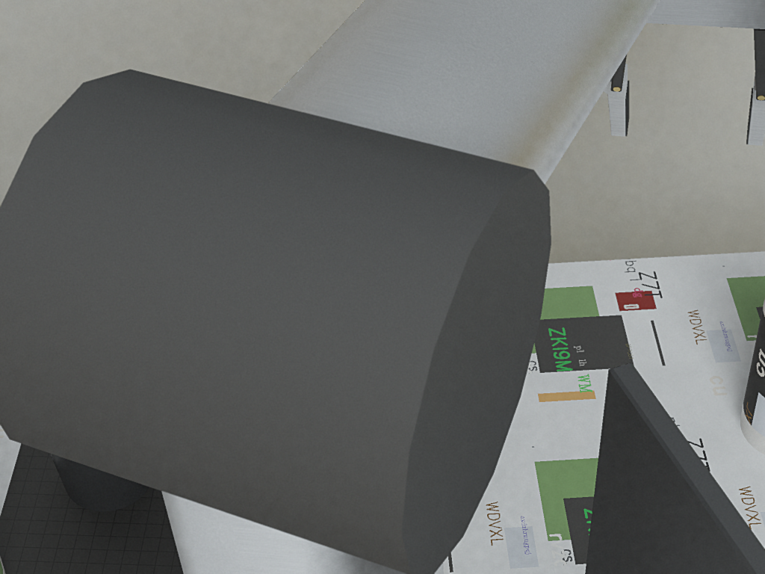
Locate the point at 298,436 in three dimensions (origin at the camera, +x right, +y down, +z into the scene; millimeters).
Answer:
(-20, 35, 377)

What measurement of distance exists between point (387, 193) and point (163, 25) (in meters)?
0.990

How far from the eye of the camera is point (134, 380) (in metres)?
0.390

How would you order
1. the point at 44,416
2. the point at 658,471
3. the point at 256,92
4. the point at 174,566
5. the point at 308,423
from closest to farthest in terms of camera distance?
the point at 308,423 < the point at 44,416 < the point at 658,471 < the point at 174,566 < the point at 256,92

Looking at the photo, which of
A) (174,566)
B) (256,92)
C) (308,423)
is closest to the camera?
(308,423)

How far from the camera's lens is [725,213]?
1.523 m

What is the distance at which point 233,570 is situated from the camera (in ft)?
1.503

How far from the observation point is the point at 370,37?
1.545 ft

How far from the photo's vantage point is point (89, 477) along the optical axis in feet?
3.015

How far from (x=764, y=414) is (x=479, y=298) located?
0.603 metres

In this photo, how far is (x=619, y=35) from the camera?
21.64 inches

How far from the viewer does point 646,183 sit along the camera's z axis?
149.1 centimetres

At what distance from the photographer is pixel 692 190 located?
150.1 cm

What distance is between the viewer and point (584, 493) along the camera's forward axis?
952 mm

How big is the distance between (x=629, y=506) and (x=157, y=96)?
203mm

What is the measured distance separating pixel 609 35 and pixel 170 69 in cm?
87.4

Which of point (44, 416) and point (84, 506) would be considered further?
point (84, 506)

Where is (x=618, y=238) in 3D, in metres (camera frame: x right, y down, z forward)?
(0.228, -0.047, 1.537)

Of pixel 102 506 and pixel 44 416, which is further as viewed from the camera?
pixel 102 506

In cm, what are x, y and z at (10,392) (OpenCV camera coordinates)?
(-9.6, 2.7, 41.0)

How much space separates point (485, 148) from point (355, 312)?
0.104 meters

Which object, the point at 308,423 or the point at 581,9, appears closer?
the point at 308,423
